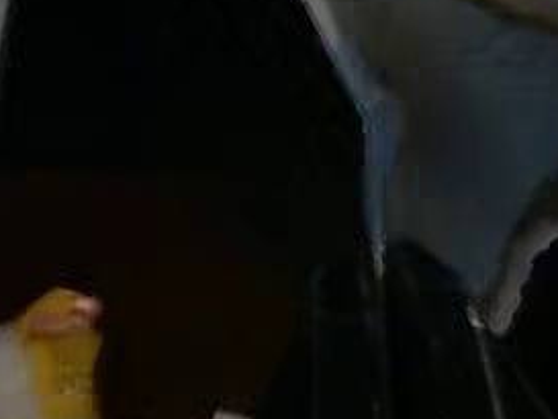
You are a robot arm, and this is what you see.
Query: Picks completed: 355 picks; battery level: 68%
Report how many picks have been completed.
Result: 355 picks
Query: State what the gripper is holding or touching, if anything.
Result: It's too dark and blurry to tell whether the gripper is holding or touching anything.
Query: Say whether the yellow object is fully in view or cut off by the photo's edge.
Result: cut off by the edge
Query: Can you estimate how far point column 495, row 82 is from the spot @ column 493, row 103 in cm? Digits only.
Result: 0.3
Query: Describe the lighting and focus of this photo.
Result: The photo is very dark and blurry, with few details visible.
